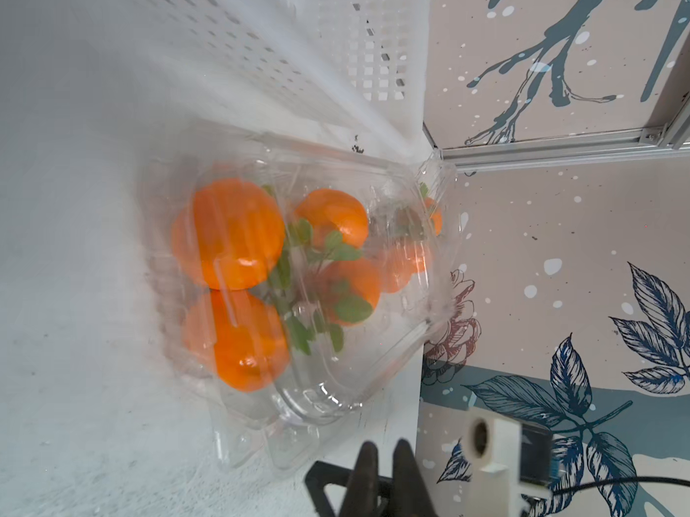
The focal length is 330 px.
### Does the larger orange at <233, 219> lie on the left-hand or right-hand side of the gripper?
Left.

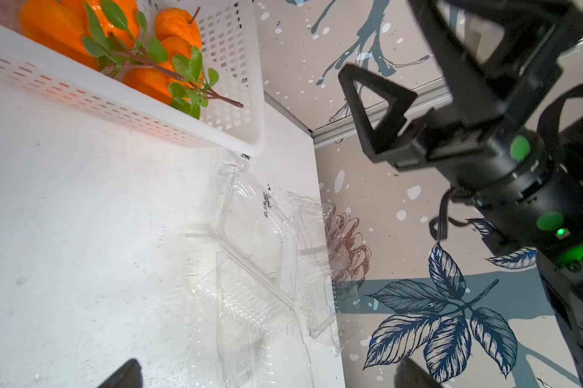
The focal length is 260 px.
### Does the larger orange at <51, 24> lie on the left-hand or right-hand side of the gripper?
Left.

